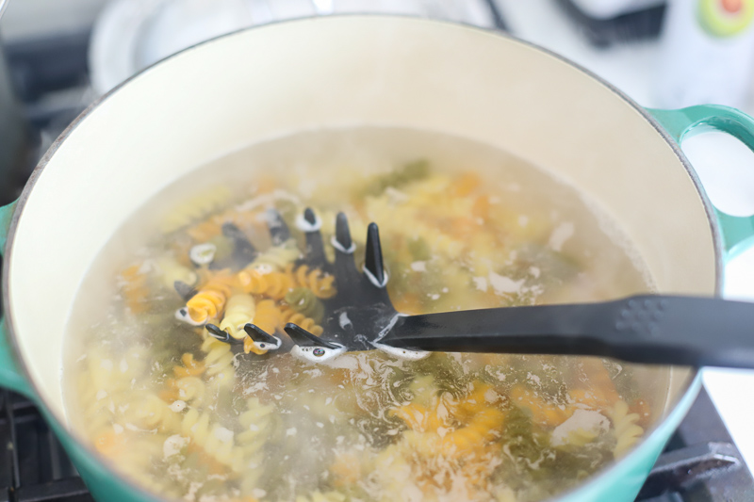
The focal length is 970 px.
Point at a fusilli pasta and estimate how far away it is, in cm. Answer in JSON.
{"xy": [209, 299], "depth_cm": 38.9}
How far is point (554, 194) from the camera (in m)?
0.45
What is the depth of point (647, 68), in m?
0.53
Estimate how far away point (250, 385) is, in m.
0.37
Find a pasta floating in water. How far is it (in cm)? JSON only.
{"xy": [238, 315], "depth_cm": 38.4}
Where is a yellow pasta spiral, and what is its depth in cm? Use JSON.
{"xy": [266, 283], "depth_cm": 39.9}
